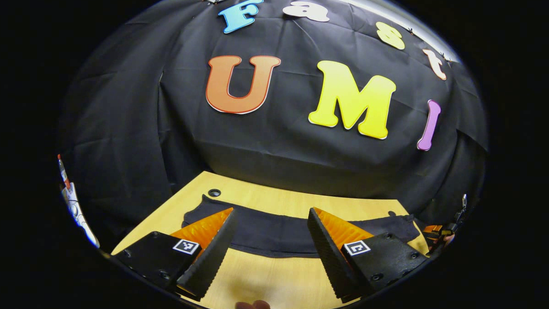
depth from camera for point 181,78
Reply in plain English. Point 181,78 is at a depth of 45 centimeters.
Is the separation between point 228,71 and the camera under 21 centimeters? No
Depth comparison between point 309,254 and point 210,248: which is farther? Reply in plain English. Looking at point 309,254 and point 210,248, the one further back is point 309,254.
